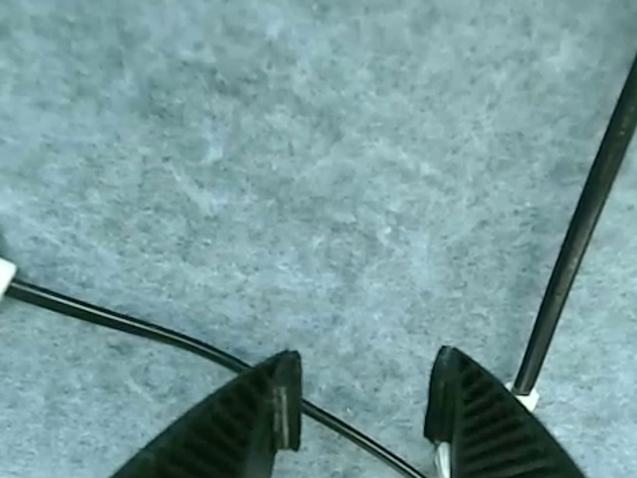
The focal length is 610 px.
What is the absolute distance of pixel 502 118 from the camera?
0.131 meters

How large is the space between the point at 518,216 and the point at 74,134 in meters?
0.102

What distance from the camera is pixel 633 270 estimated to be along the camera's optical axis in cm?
15.0

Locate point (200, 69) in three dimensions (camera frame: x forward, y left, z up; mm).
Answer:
(128, 24, 35)

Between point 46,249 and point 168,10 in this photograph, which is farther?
point 46,249

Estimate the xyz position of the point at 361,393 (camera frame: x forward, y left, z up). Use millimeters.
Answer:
(173, -12, -44)

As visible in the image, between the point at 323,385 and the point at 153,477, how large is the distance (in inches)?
3.37

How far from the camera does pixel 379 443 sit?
0.599 feet

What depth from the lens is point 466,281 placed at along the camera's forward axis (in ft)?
0.500

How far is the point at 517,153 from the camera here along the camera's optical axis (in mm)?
135

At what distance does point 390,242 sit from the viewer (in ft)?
0.483

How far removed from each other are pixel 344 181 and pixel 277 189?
0.051 feet

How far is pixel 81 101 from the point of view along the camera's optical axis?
13.3 cm

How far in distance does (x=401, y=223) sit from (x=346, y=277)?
20 mm

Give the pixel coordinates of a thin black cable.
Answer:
(141, 328)

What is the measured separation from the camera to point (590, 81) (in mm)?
127
